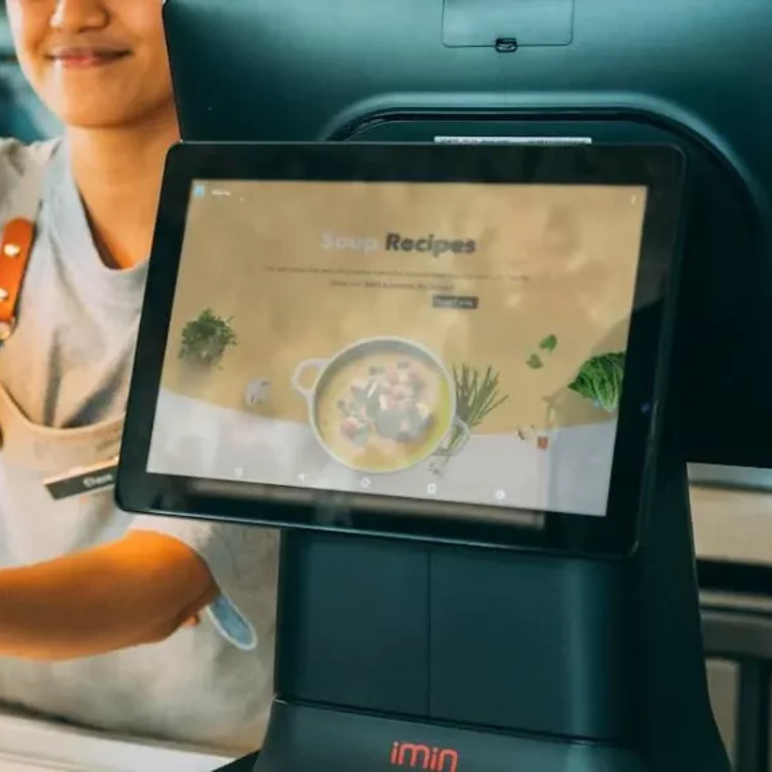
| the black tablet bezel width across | 0.26 m |
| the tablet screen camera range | 1.00 m |
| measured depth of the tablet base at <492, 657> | 1.04 m |
